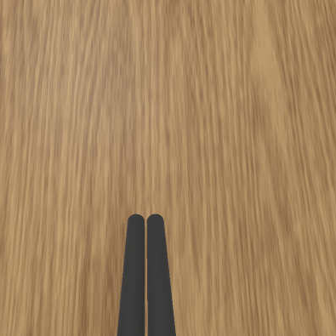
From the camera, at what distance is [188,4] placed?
0.300 meters

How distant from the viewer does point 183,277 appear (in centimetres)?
24.1

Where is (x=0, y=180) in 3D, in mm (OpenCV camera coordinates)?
(-120, 9, 252)

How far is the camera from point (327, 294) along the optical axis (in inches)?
9.56

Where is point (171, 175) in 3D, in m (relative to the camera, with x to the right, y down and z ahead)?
(0.002, 0.005, 0.259)

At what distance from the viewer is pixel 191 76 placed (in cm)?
28.2

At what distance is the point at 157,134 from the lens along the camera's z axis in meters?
0.267

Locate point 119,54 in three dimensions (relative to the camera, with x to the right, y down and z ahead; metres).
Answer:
(-0.039, -0.091, 0.284)

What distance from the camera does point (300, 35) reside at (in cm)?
29.6

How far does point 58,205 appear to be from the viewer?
0.250m

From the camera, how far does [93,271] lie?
239 millimetres

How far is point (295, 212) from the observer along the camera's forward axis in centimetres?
25.6
